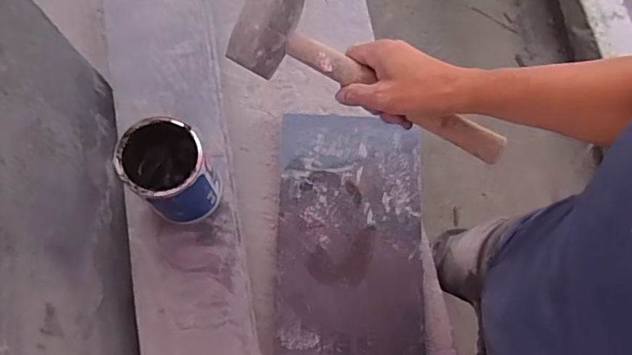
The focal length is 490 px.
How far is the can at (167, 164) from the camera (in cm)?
63.7
